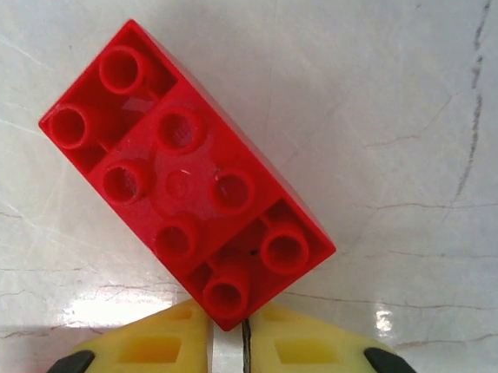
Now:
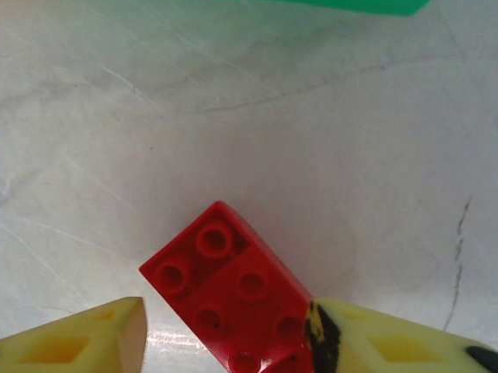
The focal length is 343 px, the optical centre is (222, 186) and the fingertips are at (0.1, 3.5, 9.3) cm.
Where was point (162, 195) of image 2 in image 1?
[78, 42]
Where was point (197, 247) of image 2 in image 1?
[101, 80]
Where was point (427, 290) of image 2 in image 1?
[433, 135]
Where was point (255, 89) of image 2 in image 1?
out of view
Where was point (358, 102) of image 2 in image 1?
out of view
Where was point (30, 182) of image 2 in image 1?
out of view
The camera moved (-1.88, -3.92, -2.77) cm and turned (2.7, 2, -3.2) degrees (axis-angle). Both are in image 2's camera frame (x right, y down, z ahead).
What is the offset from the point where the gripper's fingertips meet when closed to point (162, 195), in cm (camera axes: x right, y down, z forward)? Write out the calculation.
Same point in image 1: (78, 42)
Lens distortion: small
Without the rotation = (78, 42) rotated by (-2.7, -2, 3.2) degrees = (74, 51)
Parallax in y = 51 - 195 = -144 px
Pixels from centre = 51 - 186 = -135 px
Depth = (focal length × move down - pixels from centre × move ahead) / parallax = (343 × (-3.92) - (-135) × (-2.77)) / (-144) = (-1344.56 - 373.95) / (-144) = -1718.51 / (-144) = 11.9 cm
Right of the camera = (x - centre x) × depth / focal length = (162 - 222) × 11.9 / 343 = -2.1 cm
Down from the camera = (y - centre y) × depth / focal length = (195 - 186) × 11.9 / 343 = 0.3 cm
Offset = (right, down, depth) - fingertips = (-2.1, 0.3, 11.9) - (0.1, 3.5, 9.3) = (-2.2, -3.2, 2.6) cm
Would the fingertips close on that exact spot? no
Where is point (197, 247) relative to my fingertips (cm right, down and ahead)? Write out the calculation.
Same point in image 1: (101, 80)
Lens distortion: small
Without the rotation = (101, 80) rotated by (-2.7, -2, 3.2) degrees = (95, 89)
Parallax in y = 89 - 247 = -158 px
Pixels from centre = 89 - 186 = -97 px
Depth = (focal length × move down - pixels from centre × move ahead) / parallax = (343 × (-3.92) - (-97) × (-2.77)) / (-158) = (-1344.56 - 268.69) / (-158) = -1613.25 / (-158) = 10.2 cm
Right of the camera = (x - centre x) × depth / focal length = (197 - 222) × 10.2 / 343 = -0.7 cm
Down from the camera = (y - centre y) × depth / focal length = (247 - 186) × 10.2 / 343 = 1.8 cm
Offset = (right, down, depth) - fingertips = (-0.7, 1.8, 10.2) - (0.1, 3.5, 9.3) = (-0.8, -1.7, 0.9) cm
Would the fingertips close on that exact spot? no
